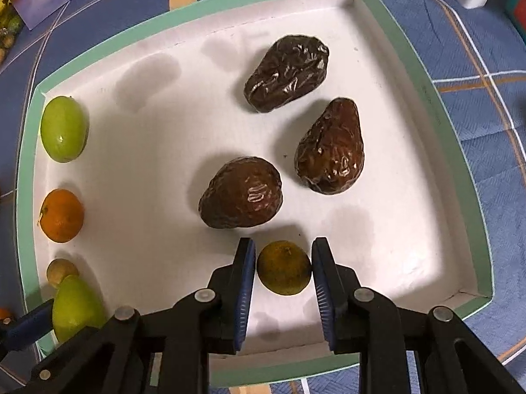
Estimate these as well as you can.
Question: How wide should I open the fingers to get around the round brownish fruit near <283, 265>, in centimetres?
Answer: About 2.6 centimetres.

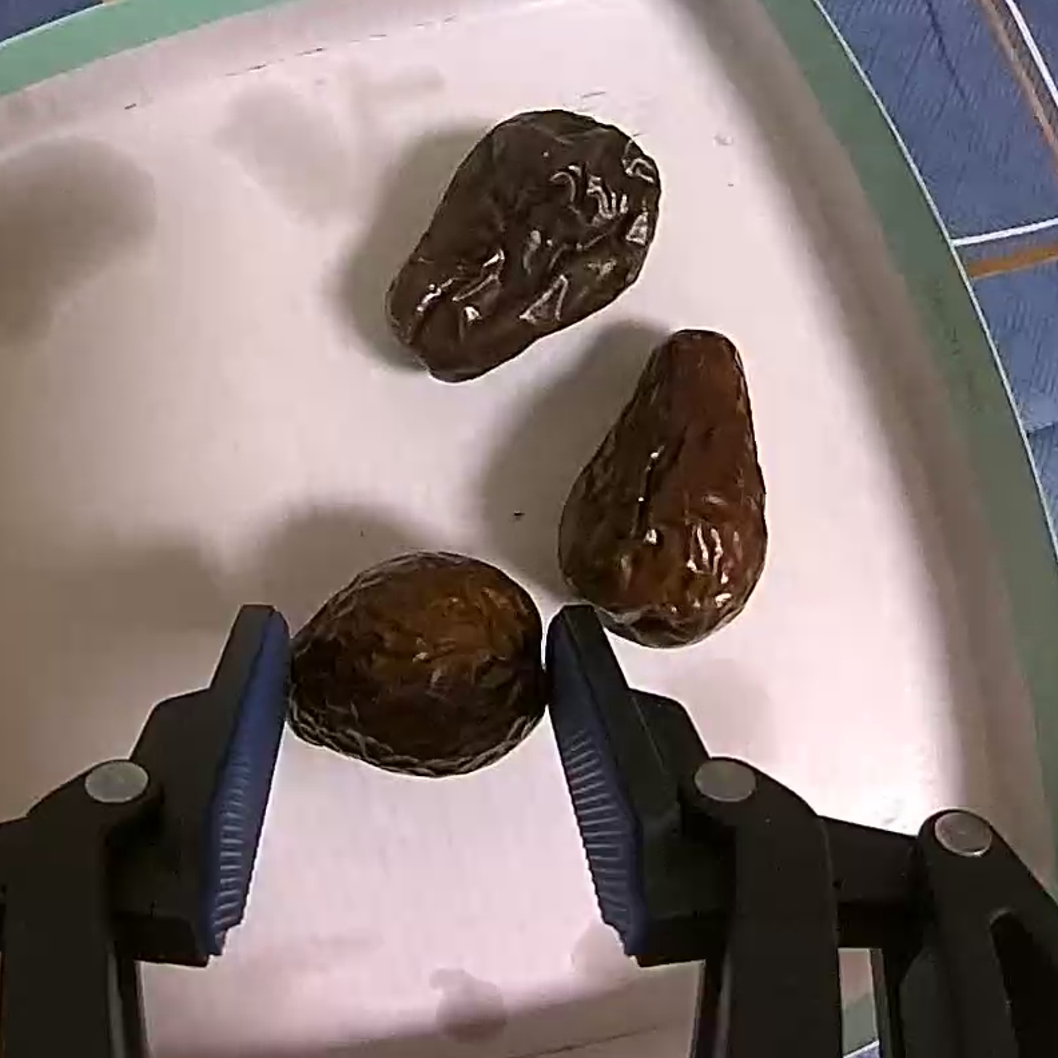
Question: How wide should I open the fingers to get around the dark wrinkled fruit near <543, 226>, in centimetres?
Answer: About 3.4 centimetres.

